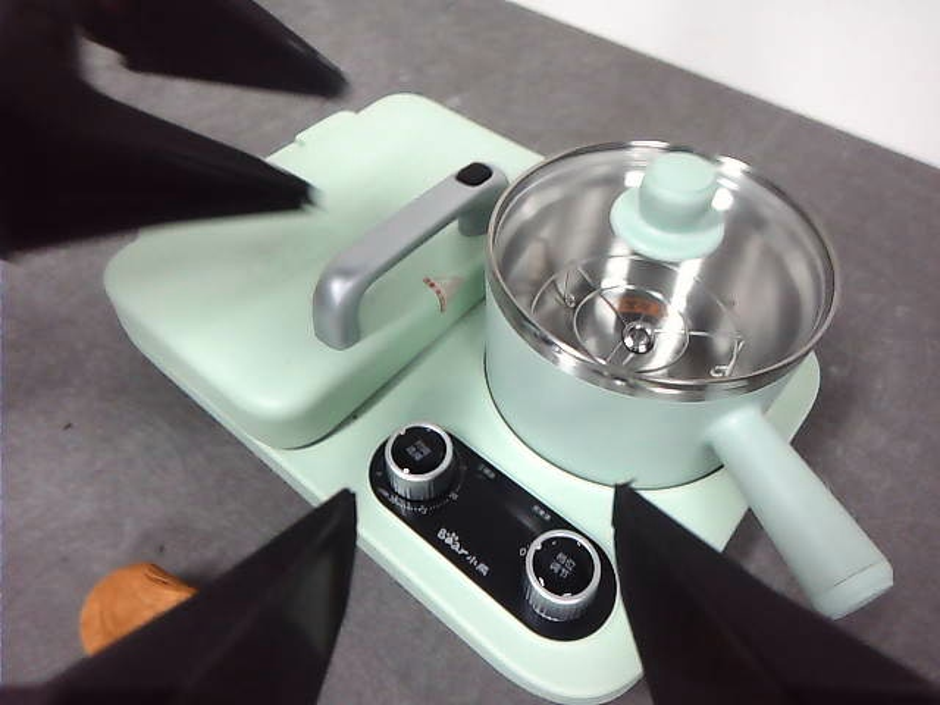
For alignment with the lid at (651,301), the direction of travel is right.
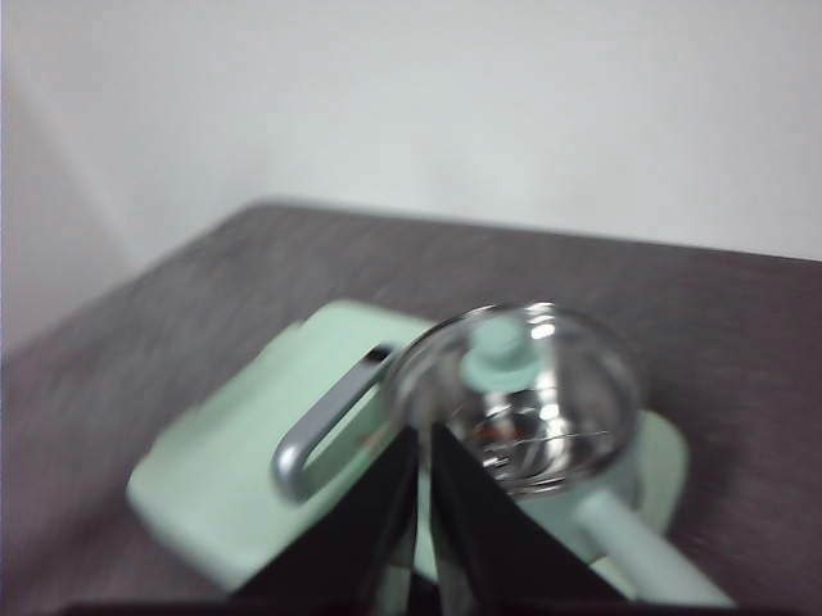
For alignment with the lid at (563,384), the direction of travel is right.
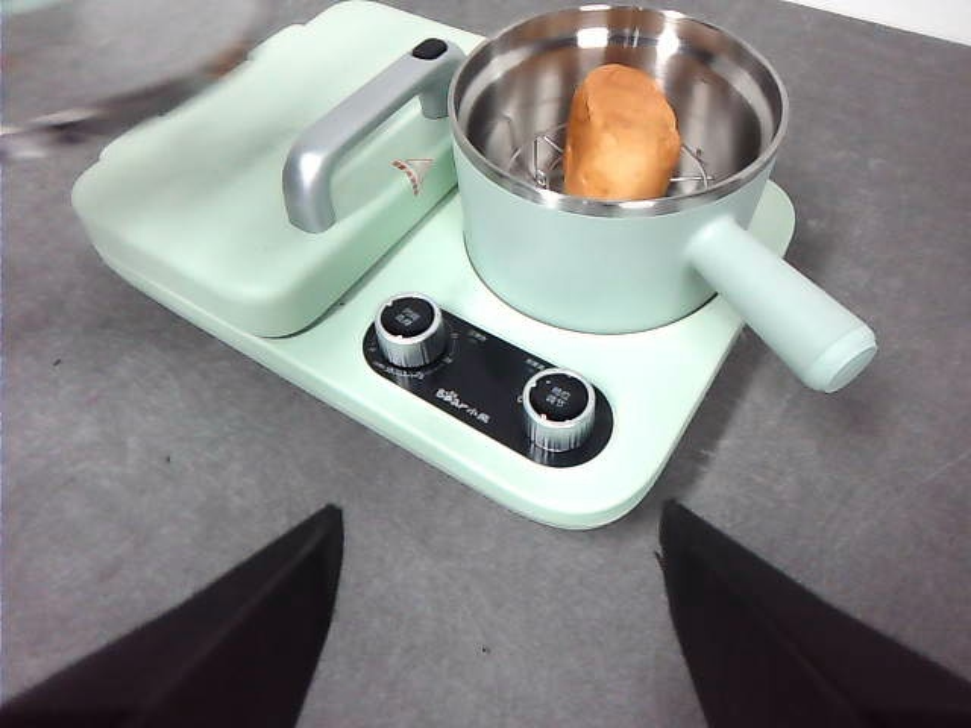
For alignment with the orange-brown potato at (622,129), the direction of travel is right.
